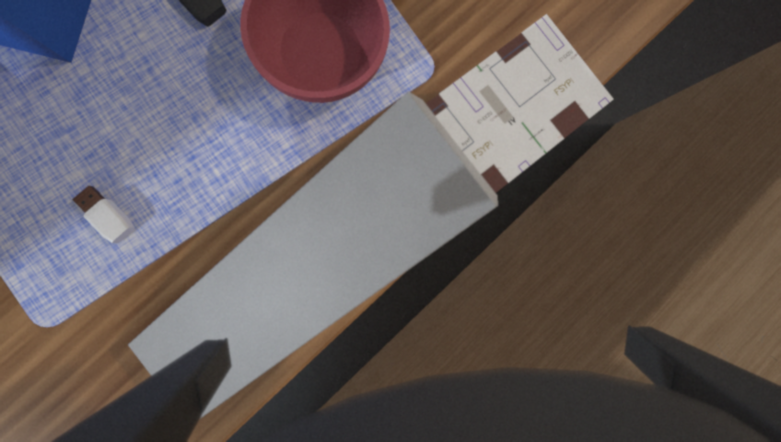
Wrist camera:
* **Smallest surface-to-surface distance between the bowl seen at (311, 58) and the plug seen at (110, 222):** 112 millimetres
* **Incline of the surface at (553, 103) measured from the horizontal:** 0 degrees
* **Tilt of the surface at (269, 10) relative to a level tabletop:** 62 degrees
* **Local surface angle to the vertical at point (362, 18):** 37 degrees
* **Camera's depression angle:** 83 degrees
